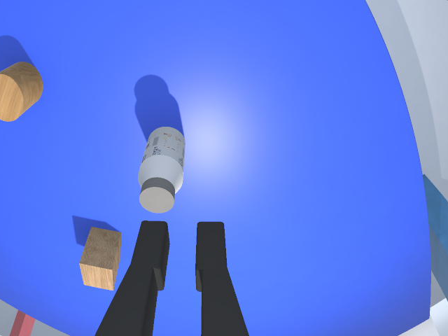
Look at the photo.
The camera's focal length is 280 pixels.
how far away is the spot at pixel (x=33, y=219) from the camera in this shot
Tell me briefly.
0.360 m.
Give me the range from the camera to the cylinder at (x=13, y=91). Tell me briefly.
That's 0.204 m.
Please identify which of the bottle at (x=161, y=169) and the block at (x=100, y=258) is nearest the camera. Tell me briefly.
The nearer one is the bottle.
